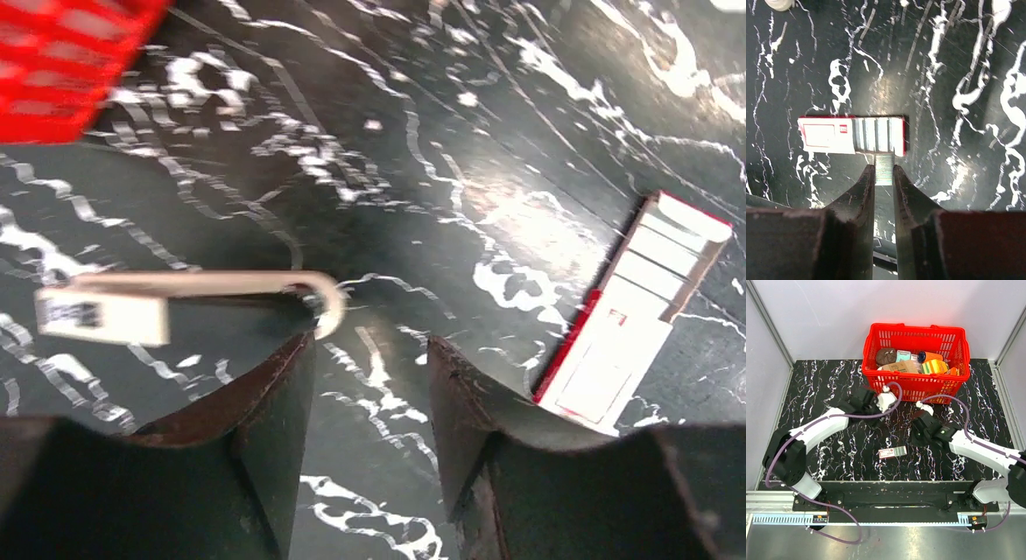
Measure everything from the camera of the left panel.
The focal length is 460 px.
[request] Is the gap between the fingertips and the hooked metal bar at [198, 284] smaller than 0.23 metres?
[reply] yes
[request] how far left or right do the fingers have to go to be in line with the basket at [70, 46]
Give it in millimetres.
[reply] left by 128 millimetres
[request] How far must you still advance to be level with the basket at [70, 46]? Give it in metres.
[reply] 0.117 metres
